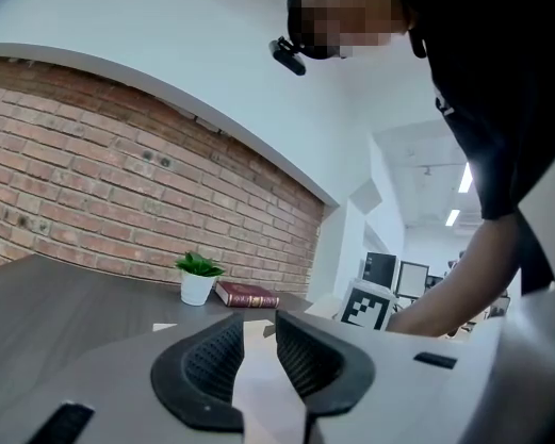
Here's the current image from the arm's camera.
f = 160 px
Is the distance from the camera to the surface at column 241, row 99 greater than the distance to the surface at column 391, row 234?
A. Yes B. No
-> B
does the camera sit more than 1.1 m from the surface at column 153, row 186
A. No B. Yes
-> A
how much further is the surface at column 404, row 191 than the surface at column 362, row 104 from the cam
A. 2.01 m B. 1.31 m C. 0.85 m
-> A
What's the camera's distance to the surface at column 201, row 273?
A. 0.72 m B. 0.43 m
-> B
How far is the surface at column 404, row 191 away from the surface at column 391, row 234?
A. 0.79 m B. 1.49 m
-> B
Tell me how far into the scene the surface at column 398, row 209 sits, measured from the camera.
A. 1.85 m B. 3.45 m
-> B
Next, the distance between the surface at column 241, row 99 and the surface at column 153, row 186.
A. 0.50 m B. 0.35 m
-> A
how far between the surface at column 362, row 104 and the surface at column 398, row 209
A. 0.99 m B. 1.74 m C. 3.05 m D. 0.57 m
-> C
